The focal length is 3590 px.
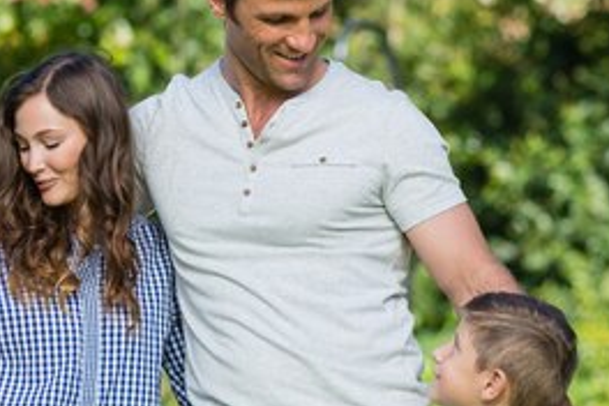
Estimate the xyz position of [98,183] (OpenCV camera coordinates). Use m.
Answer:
(-0.30, -0.03, 5.28)

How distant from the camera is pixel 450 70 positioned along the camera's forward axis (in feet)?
66.4

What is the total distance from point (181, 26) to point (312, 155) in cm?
1192

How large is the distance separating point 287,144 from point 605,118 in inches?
573

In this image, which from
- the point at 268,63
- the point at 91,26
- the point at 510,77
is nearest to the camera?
the point at 268,63

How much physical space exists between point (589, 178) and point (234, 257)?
14085 mm

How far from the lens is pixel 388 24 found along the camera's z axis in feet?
67.0

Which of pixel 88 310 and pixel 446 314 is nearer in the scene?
pixel 88 310

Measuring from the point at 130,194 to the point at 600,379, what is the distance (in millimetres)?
8583

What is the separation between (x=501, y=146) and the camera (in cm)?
1969

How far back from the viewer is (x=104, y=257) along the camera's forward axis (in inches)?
210

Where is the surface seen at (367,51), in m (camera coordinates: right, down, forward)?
(0.30, -0.71, 16.99)

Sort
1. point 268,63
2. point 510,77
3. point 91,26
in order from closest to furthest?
point 268,63
point 91,26
point 510,77

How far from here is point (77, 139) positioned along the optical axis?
526 cm

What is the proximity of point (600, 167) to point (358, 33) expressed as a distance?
2542 mm

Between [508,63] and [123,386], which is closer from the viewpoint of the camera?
[123,386]

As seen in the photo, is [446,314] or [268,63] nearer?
[268,63]

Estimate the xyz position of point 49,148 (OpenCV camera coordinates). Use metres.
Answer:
(-0.37, -0.08, 5.26)

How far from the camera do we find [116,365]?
17.4 ft

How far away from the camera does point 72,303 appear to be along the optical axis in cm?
530

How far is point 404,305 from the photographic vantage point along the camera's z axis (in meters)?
5.36

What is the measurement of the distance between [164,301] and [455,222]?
488mm

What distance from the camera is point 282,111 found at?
17.2ft
